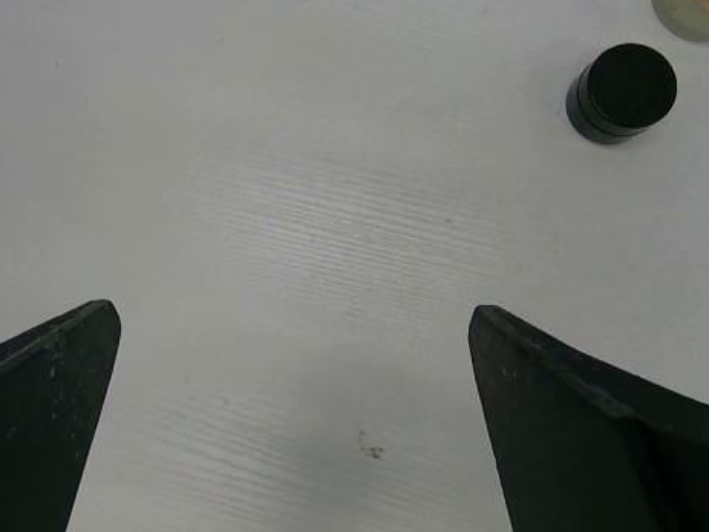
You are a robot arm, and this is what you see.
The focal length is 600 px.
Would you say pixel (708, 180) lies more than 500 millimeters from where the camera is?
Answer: no
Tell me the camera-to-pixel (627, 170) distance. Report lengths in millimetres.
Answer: 332 millimeters
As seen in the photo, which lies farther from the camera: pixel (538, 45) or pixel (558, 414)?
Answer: pixel (538, 45)
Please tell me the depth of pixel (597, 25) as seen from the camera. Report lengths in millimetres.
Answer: 339 millimeters
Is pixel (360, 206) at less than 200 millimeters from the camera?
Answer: no
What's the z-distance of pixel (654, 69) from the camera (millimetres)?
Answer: 305 millimeters
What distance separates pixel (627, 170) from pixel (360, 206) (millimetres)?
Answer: 146 millimeters
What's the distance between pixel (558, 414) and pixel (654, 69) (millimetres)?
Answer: 265 millimeters
